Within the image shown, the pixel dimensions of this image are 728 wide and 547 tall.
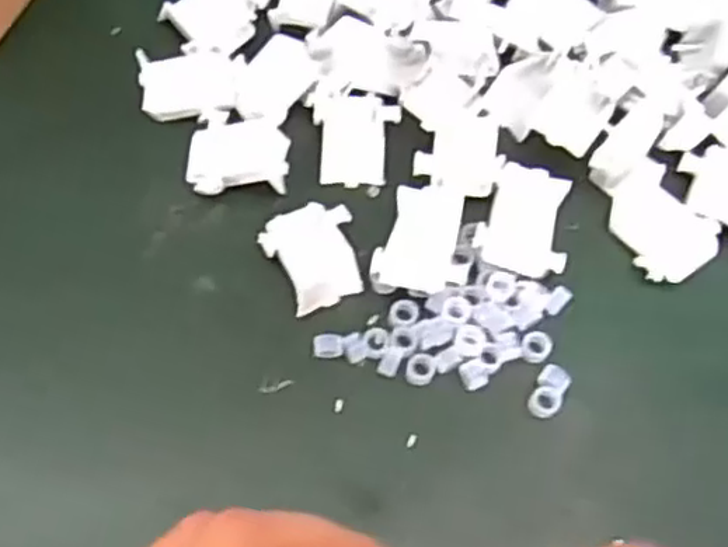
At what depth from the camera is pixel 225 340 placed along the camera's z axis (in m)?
0.28

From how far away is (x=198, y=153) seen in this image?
0.30 m

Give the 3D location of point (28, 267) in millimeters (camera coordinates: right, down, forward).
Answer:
(-112, -2, 283)

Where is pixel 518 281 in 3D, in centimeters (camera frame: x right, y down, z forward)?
(4.9, 0.2, 28.1)

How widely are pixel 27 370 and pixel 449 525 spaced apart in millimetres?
139

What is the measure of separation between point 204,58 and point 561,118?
12.8cm

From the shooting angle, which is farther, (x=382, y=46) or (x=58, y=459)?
(x=382, y=46)

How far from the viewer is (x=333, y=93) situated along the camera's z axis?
11.91 inches

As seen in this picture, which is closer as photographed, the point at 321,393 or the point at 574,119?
the point at 321,393

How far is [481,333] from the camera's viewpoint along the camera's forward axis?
10.84 inches

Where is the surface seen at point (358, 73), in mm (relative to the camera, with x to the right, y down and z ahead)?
(-2, -71, 305)

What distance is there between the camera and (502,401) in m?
0.27

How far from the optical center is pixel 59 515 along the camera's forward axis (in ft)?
0.83

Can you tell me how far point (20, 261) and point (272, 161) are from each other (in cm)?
9.2

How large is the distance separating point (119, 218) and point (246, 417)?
0.08 m

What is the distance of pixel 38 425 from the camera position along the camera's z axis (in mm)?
264

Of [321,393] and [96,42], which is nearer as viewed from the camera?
[321,393]

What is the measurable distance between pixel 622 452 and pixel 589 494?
1.6cm

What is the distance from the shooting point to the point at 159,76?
0.991ft

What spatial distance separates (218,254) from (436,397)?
0.282 feet

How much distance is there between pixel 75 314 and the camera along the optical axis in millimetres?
278
